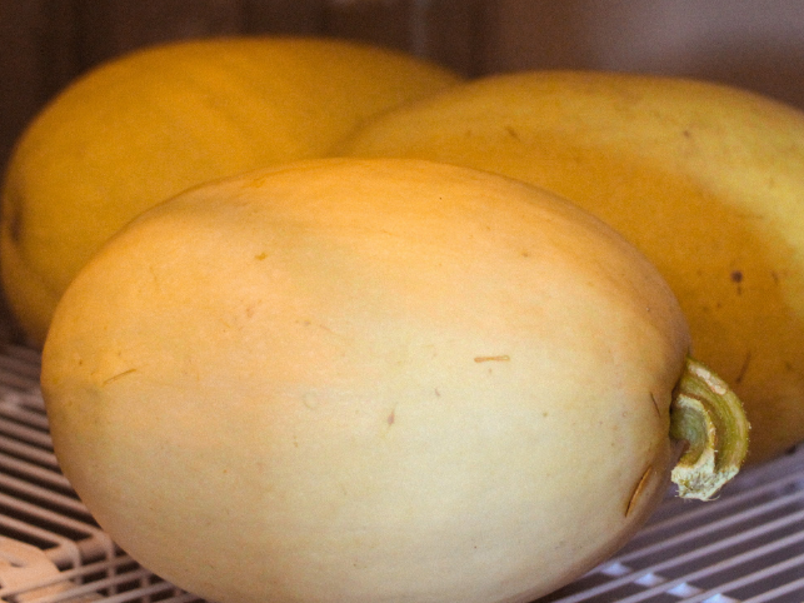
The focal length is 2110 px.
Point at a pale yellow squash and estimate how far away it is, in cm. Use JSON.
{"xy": [718, 222], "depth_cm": 69.3}
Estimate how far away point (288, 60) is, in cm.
81.9
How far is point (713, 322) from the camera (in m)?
0.68
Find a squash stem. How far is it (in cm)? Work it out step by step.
Position in the image: (707, 432)
Opposite edges: (703, 364), (708, 499)
Size in the image = √((708 − 703)² + (499 − 364)²) = 135 px
True size ≈ 3.8 cm
Distance from the camera = focal length × true size ÷ size in the image = 2110 × 3.8 ÷ 135 = 59.4 cm
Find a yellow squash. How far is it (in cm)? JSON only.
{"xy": [174, 143], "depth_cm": 77.8}
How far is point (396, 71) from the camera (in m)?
0.83
